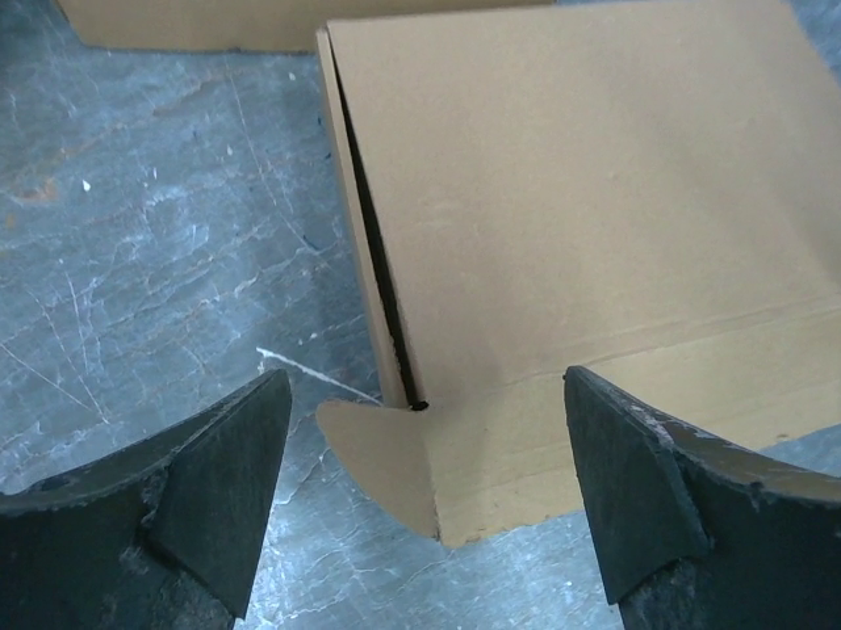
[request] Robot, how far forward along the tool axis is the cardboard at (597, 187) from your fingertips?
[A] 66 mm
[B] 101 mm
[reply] B
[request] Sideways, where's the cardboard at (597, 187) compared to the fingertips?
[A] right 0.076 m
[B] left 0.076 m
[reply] A
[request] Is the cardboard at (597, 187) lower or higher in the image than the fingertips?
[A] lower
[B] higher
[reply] B
